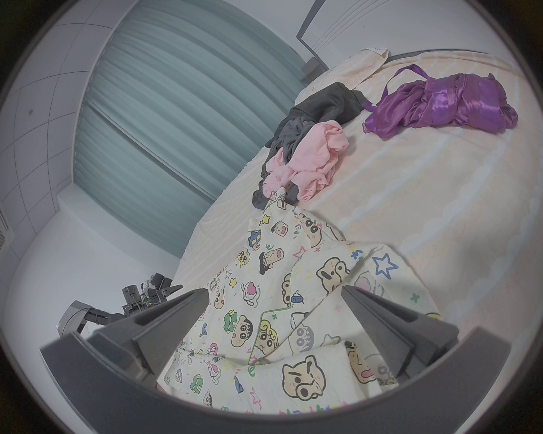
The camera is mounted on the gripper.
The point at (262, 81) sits 1077 mm from the camera.
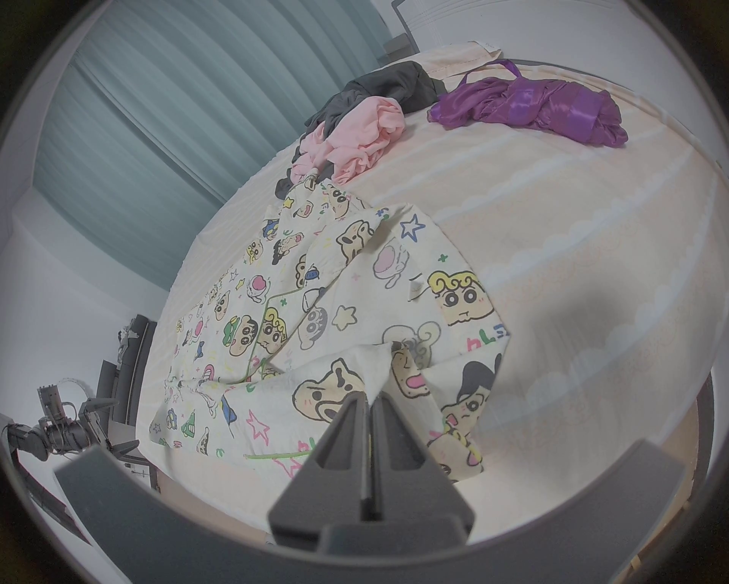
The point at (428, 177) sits 205 mm from the camera.
